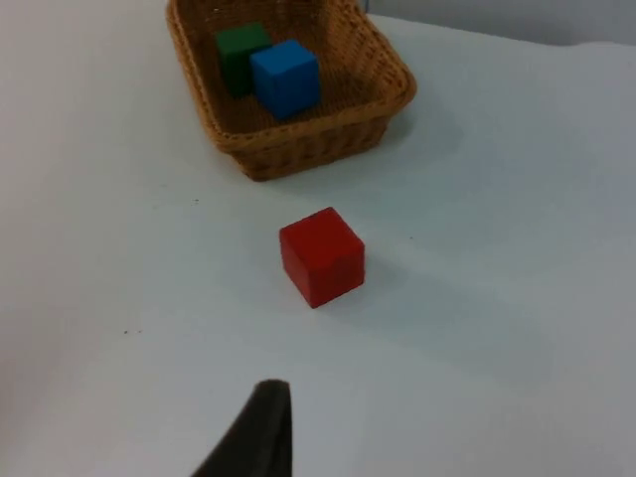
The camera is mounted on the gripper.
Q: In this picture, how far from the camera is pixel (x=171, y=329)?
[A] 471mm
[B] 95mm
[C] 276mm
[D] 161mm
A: [A]
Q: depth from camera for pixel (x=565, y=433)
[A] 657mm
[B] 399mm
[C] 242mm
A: [B]
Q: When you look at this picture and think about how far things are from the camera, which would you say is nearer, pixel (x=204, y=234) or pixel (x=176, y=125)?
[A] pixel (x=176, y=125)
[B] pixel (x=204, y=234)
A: [B]
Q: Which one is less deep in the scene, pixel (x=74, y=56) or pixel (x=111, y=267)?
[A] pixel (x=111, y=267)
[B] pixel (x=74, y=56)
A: [A]
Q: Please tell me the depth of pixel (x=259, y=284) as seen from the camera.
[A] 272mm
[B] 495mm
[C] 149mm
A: [B]
